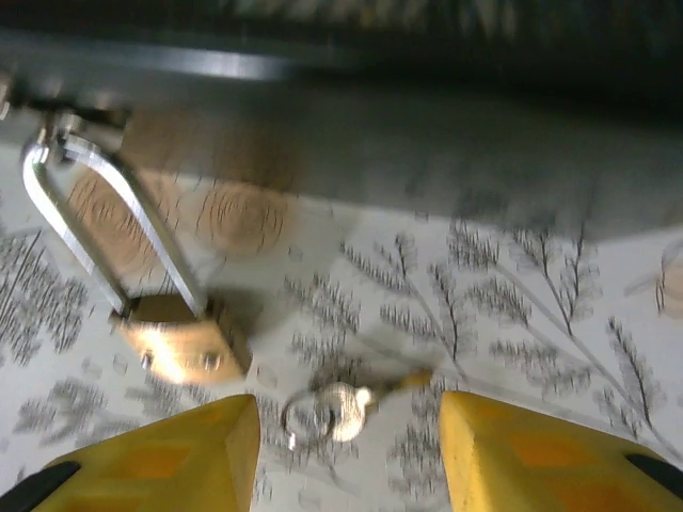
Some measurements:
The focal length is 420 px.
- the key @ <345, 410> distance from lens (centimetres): 11.8
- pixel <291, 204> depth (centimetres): 12.4
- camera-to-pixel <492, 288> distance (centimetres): 11.4
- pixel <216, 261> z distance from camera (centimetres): 12.7
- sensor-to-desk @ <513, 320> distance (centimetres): 11.3
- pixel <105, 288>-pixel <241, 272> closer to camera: pixel <105, 288>
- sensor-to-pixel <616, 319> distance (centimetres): 10.9
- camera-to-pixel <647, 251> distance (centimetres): 10.9
